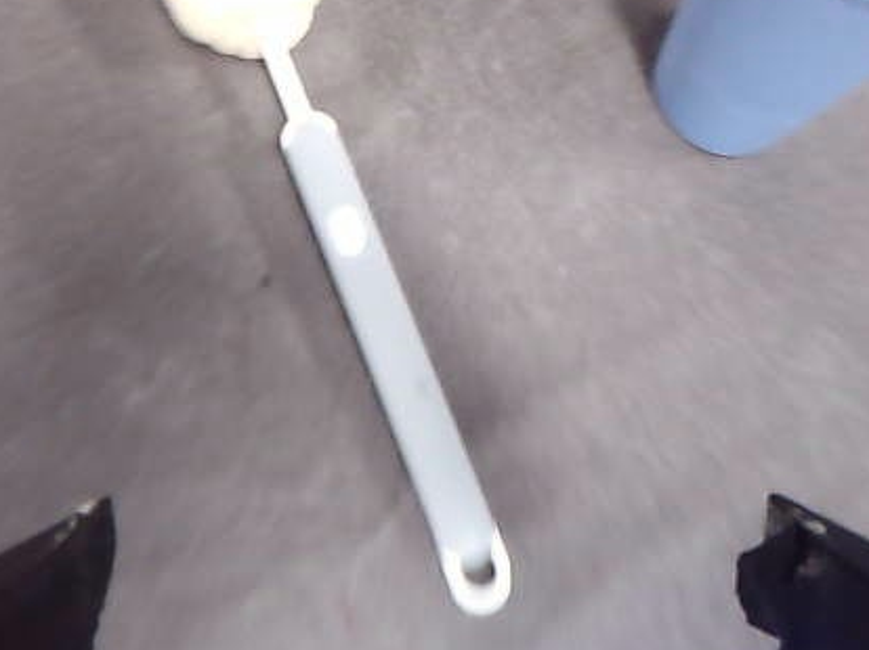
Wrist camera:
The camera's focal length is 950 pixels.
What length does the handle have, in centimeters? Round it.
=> 17 cm
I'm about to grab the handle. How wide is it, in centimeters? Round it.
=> 2 cm
